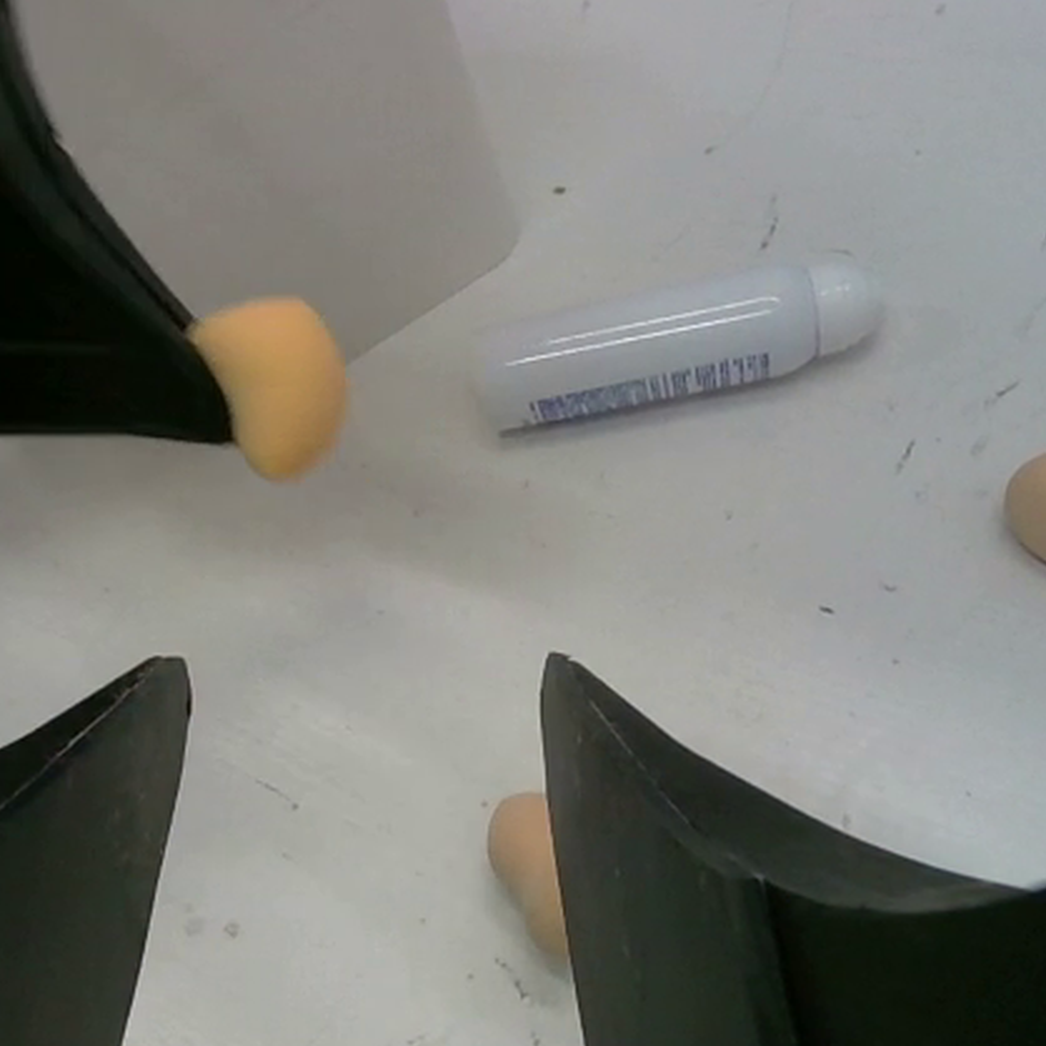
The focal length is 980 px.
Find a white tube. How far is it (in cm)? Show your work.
Position in the image: (681, 349)
Edges: (475, 387), (879, 299)
Span in pixels = sqrt((879 - 475)**2 + (387 - 299)**2) = 413 px
Actual span ~ 15.4 cm
Distance from the camera = focal length * actual span / span in pixels = 980 * 15.4 / 413 = 36.5 cm
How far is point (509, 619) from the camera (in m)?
0.37
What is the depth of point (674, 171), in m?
0.47
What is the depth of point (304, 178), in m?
0.40
